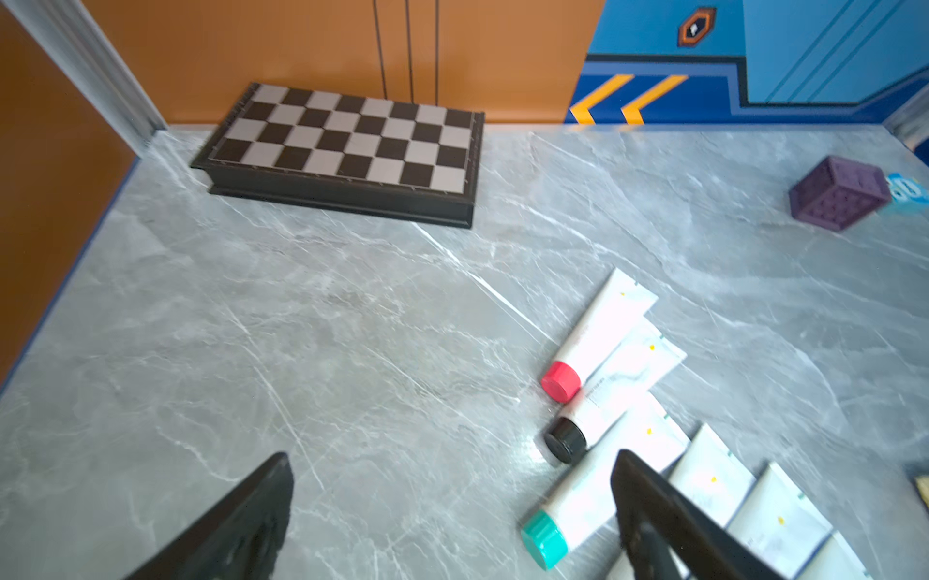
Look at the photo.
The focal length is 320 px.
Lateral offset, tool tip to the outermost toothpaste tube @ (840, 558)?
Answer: Looks like 11 in right.
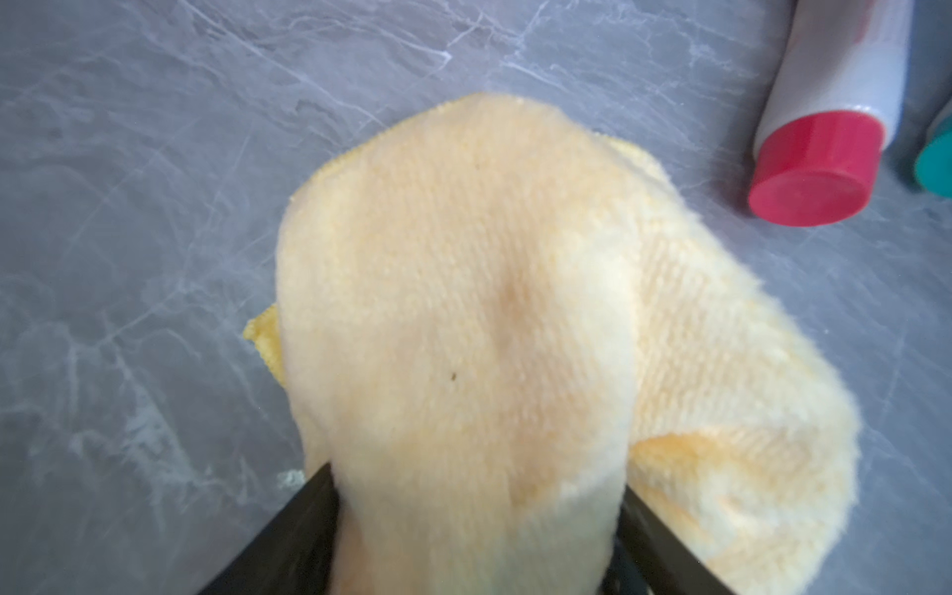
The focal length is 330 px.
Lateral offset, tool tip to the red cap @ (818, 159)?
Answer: Looks like 4 in right.
